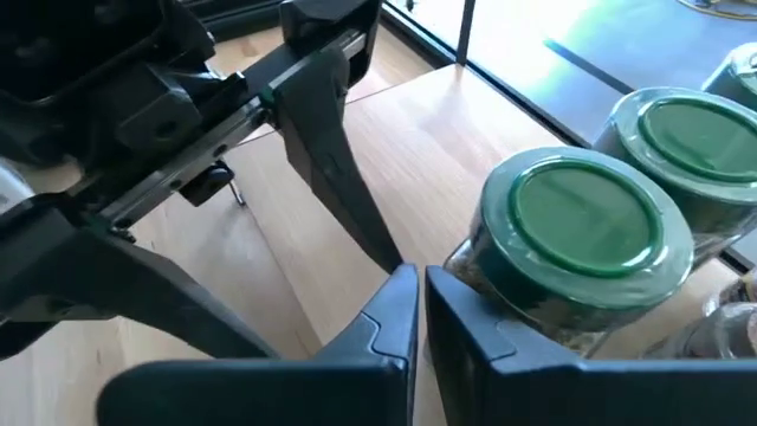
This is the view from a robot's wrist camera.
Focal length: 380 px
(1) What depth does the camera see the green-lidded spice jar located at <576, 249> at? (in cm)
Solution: 7.4 cm
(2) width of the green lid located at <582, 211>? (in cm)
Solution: 3.0 cm
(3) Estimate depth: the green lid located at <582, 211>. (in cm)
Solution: 7.9 cm
